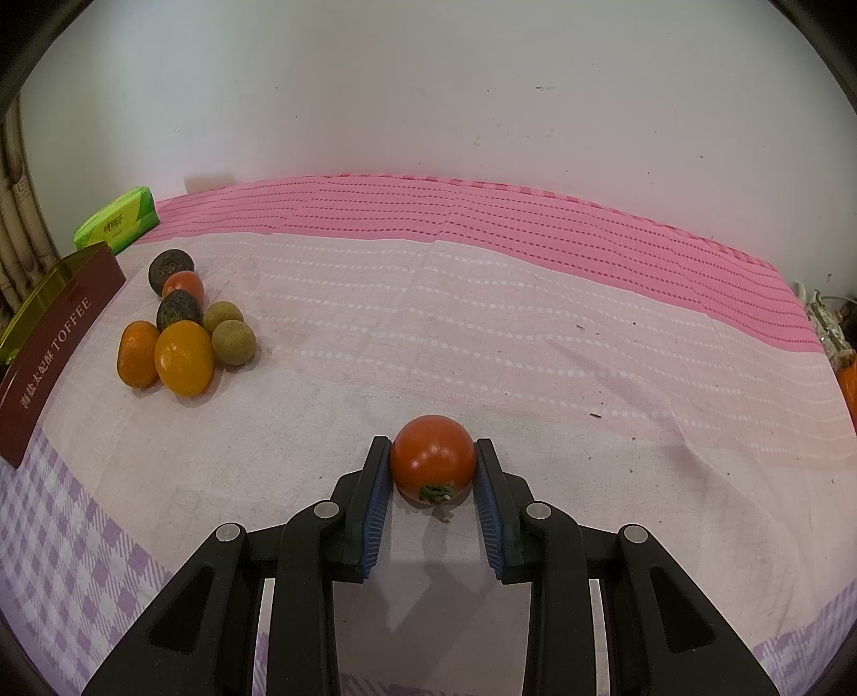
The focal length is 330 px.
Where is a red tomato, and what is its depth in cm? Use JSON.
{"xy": [433, 455], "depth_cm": 10.2}
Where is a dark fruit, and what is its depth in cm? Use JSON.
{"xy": [180, 305], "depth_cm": 15.1}
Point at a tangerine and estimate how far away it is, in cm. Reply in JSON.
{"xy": [182, 351], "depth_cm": 12.8}
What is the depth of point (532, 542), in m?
0.070
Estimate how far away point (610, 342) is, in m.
0.171
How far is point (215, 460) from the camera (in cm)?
12.3
